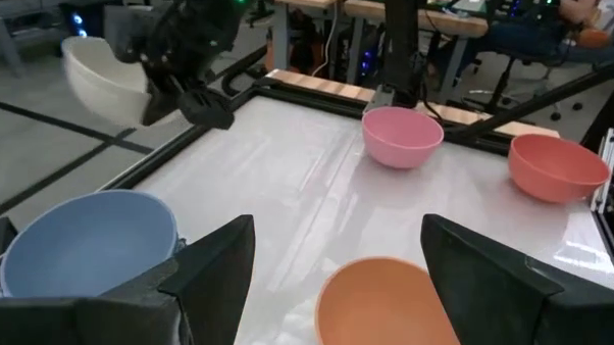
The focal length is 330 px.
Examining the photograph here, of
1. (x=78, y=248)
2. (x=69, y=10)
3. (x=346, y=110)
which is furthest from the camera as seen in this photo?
(x=69, y=10)

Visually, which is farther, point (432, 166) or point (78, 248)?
point (432, 166)

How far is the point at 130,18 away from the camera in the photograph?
324 mm

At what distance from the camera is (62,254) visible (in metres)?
0.365

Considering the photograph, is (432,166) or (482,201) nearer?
(482,201)

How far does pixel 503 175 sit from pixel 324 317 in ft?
1.778

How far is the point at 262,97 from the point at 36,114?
2392 mm

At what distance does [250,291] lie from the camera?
0.423m

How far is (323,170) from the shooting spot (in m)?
0.654

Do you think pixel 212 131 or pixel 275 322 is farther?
pixel 212 131

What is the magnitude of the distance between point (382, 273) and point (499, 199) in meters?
0.368

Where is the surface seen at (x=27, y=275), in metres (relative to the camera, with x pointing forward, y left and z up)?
(0.322, 0.276, -0.101)

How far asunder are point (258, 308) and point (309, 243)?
128 mm

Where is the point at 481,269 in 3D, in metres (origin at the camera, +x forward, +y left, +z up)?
(0.075, -0.040, -0.022)

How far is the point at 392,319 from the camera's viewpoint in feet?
1.252

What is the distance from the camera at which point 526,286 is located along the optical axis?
62 mm

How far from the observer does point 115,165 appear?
1.995 meters

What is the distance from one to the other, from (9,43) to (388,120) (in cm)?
373.6

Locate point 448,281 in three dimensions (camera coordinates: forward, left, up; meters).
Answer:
(0.089, -0.038, -0.030)

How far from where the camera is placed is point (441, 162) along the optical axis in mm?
704

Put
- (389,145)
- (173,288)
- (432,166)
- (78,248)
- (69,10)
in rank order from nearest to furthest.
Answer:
1. (173,288)
2. (78,248)
3. (389,145)
4. (432,166)
5. (69,10)

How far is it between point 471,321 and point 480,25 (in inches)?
90.35

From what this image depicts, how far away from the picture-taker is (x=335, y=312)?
35.3 centimetres
